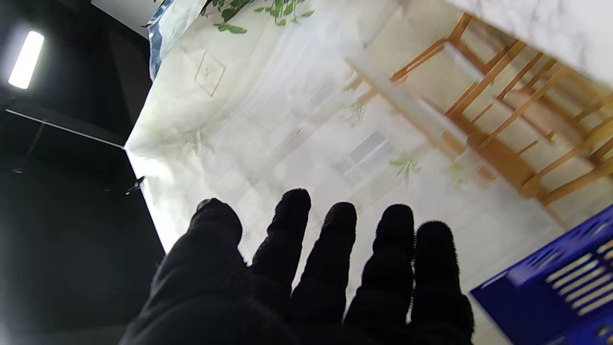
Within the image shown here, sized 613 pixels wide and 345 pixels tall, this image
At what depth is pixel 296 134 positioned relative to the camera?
774 millimetres

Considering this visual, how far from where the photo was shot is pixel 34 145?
2.617m

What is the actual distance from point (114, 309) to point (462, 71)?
9.032ft

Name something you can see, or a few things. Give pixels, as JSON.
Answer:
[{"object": "holder", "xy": [555, 292]}]

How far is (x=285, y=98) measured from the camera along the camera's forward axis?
817mm

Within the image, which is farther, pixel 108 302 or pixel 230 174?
pixel 108 302

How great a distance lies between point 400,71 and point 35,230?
9.627ft

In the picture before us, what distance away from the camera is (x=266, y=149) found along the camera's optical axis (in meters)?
0.804

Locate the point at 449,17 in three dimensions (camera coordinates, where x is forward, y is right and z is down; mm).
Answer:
(610, 350, -391)

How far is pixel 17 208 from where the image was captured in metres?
2.148

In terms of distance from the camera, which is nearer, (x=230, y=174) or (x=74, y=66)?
(x=230, y=174)

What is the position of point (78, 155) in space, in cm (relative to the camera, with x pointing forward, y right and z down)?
(292.0, -250.9, -30.8)

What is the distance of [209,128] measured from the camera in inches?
37.22

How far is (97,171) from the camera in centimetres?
304.7

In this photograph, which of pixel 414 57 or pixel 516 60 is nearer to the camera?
pixel 516 60

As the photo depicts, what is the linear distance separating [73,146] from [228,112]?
2.960 metres

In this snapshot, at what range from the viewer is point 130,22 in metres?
4.078

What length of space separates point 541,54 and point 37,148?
12.581 feet
